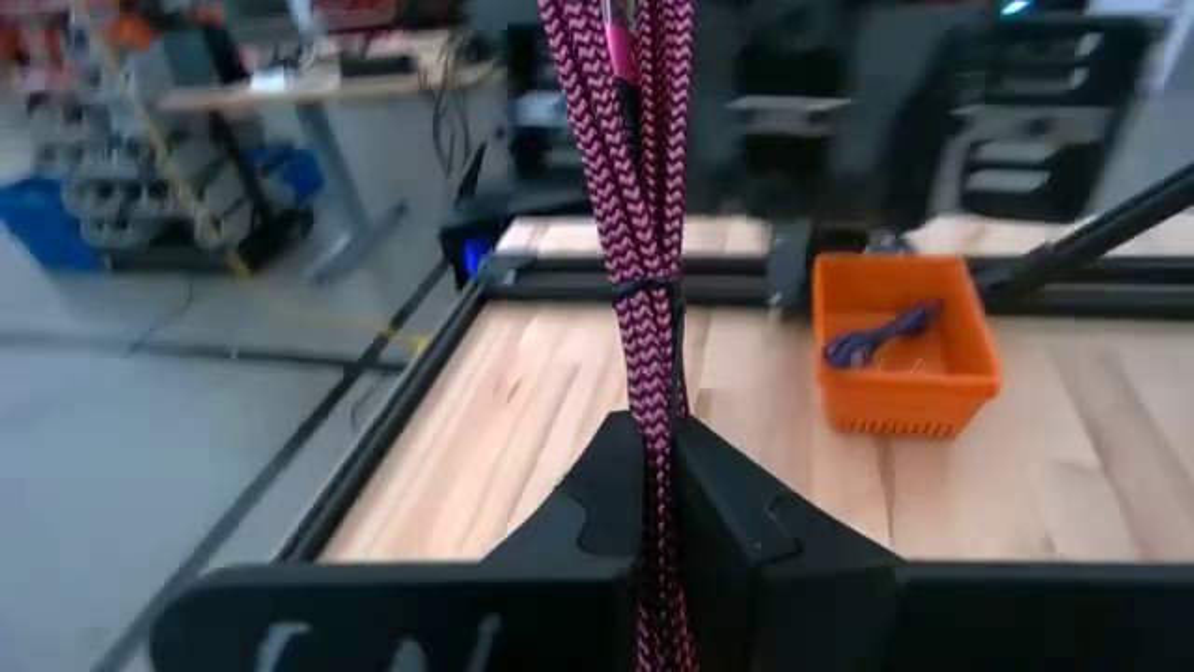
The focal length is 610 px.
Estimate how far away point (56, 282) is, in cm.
315.1
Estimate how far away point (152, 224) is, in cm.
297.9
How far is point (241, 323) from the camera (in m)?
2.56
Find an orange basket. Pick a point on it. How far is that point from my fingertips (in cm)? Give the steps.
Where the fingertips would meet: at (658, 447), depth: about 11.0 cm
Orange basket: at (926, 383), depth: about 39.4 cm
Ahead = object depth - fingertip depth = 39.4 - 11.0 = 28.4 cm
Right of the fingertips: about 20.2 cm
Down from the fingertips: about 0.9 cm
Distance = sqrt(ahead^2 + right^2 + down^2) = sqrt(28.4^2 + 20.2^2 + 0.9^2) = 34.9 cm
